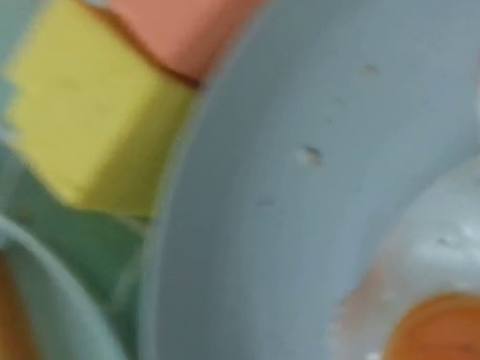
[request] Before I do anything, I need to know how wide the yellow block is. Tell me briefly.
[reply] 1.7 in
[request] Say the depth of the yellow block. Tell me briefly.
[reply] Approximately 7.6 in.
